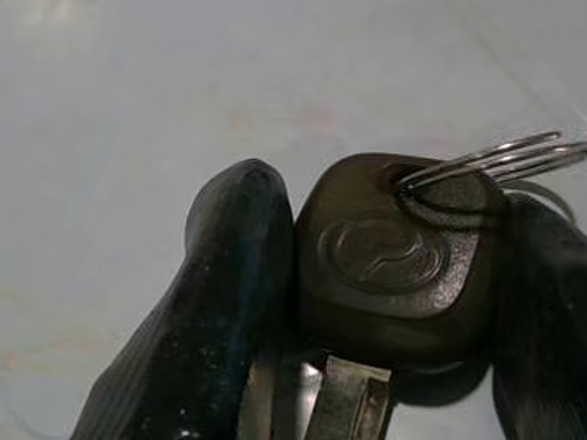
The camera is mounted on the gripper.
Q: Between pixel (134, 390) and pixel (492, 314), what's closest to the camera?
A: Pixel (134, 390).
Q: I want to know how far pixel (288, 151) is from the camera. (in inches)
A: 4.5 in.
Q: Roughly how much farther back than pixel (208, 318) is pixel (389, 426) in inches?
A: 0.9 in.
